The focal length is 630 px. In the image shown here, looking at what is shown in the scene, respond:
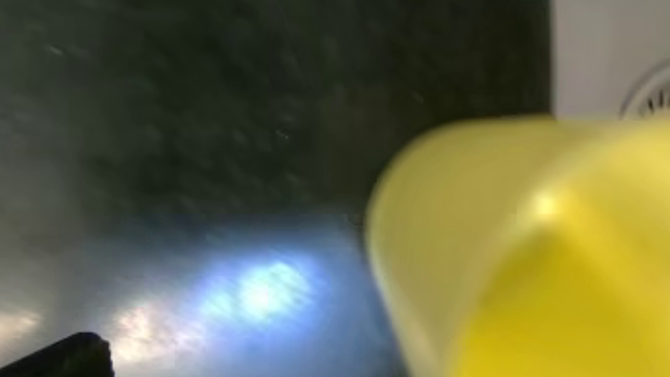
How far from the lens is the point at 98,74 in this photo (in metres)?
0.147

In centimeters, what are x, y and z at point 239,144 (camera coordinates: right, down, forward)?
(-2.3, -1.1, 15.8)

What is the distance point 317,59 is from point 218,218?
0.047m

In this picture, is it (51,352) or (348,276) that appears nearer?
(51,352)

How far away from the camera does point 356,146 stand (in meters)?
0.164

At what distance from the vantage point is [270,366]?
16.9cm

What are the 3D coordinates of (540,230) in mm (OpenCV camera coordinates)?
(55, 11, 163)

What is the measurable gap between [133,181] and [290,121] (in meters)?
0.040

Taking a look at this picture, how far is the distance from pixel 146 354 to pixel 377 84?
0.294ft

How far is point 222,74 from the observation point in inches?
6.05

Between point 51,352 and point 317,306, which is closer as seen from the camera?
point 51,352

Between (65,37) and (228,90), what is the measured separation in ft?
0.122

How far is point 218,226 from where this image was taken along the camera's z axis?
159 mm

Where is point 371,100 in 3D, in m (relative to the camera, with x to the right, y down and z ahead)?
(0.010, -0.023, 0.164)

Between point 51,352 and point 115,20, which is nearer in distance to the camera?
point 51,352

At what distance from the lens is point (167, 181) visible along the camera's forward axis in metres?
0.155

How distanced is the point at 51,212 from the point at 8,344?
0.109 feet

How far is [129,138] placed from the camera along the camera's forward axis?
151 millimetres

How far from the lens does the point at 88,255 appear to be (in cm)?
15.3

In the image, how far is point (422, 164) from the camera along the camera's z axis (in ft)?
0.514

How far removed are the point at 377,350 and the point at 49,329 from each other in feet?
0.274
